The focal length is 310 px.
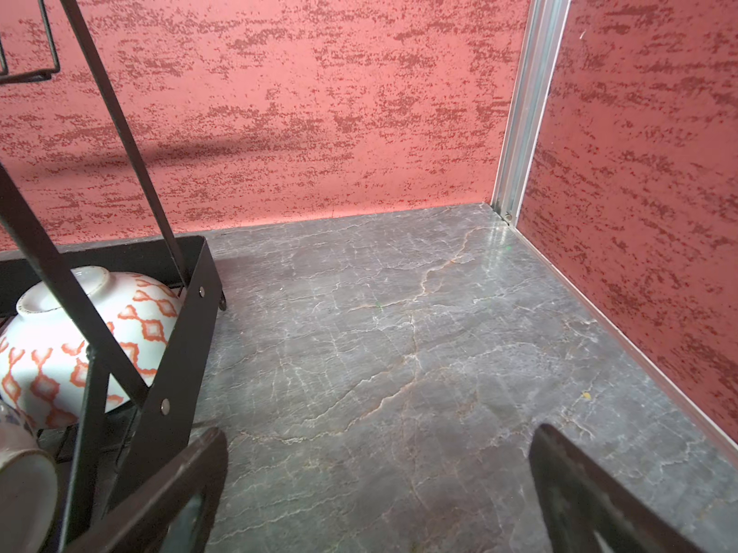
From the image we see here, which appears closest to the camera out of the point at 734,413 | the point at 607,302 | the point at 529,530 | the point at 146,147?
the point at 529,530

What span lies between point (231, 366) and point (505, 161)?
442 millimetres

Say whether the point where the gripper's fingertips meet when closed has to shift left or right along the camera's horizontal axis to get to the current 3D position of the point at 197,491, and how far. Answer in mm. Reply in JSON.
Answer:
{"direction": "left", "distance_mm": 47}

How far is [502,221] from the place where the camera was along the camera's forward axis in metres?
0.42

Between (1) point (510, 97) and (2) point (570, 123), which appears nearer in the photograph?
(2) point (570, 123)

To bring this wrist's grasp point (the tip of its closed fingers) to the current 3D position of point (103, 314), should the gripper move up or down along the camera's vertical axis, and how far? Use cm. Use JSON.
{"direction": "up", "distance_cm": 2.5}

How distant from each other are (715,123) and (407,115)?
0.30 metres

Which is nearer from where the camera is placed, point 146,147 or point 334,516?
point 334,516

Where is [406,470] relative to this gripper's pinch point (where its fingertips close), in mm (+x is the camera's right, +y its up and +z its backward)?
(23, -64, -99)

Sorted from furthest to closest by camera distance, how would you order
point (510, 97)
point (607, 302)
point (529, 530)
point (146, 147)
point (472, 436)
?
point (510, 97) > point (146, 147) > point (607, 302) > point (472, 436) > point (529, 530)

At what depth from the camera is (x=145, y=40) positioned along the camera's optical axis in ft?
1.10

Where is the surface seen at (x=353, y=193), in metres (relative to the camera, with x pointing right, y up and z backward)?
(-0.023, 0.118, -0.467)

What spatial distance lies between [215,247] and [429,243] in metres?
0.27

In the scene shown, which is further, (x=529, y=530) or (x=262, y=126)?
(x=262, y=126)

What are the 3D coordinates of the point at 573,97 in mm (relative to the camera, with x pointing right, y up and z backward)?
(242, 199, -359)

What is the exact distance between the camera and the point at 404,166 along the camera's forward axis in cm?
45.5

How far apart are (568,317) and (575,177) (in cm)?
18.4

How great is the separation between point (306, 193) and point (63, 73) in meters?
0.29

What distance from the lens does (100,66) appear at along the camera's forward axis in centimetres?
16.2

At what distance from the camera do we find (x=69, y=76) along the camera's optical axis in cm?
34.7

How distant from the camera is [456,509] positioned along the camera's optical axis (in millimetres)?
178

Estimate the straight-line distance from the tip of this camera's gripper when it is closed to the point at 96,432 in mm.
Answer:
117

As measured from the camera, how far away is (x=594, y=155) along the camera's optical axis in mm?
339

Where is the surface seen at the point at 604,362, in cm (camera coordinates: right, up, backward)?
(18.8, -6.4, -24.5)

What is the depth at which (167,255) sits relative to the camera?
11.15 inches

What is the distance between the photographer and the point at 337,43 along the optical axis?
36.0 centimetres

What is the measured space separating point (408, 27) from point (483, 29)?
3.74 inches
